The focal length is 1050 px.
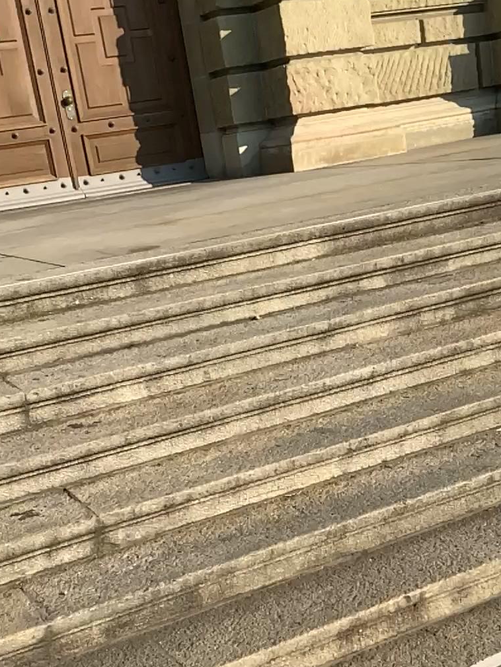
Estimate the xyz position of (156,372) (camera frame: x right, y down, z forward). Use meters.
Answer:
(-0.34, 0.14, 3.88)

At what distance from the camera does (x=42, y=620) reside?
2864 mm

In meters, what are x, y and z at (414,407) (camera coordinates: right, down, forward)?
(0.60, 0.27, 3.82)

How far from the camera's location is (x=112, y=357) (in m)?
3.92

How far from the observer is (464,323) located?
14.1 ft

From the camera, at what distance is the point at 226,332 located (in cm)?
413

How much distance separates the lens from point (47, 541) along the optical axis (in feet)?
10.2

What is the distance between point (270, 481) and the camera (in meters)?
3.41

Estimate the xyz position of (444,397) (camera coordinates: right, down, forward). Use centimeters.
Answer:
(72, 24, 388)

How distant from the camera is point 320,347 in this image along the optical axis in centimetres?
408

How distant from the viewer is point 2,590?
116 inches

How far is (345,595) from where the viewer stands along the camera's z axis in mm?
2986
